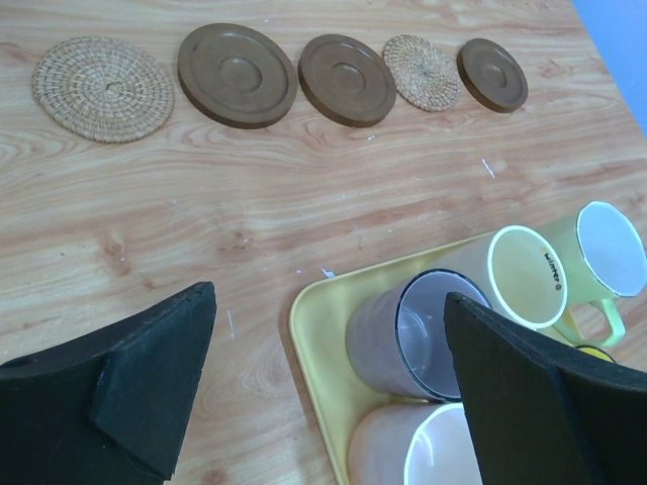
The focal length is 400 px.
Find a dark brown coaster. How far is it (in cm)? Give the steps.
Location: (237, 76)
Edges: (179, 76), (295, 76)
Size in pixels = 295 - 179 = 116 px
Real size: about 10.8 cm
Distance from the camera = focal length * real size / size in pixels = 400 * 10.8 / 116 = 37.2 cm
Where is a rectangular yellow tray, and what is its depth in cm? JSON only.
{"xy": [325, 307], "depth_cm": 32.9}
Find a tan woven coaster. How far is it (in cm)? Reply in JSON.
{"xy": [97, 85], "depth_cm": 31.2}
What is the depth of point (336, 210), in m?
0.367
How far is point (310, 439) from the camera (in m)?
0.296
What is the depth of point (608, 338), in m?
0.317
